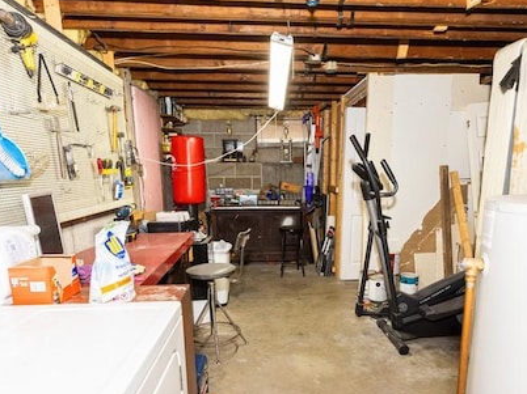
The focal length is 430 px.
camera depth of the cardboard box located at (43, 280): 4.4 feet
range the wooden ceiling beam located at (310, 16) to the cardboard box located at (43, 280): 6.9 feet
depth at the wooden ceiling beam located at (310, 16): 8.2 feet
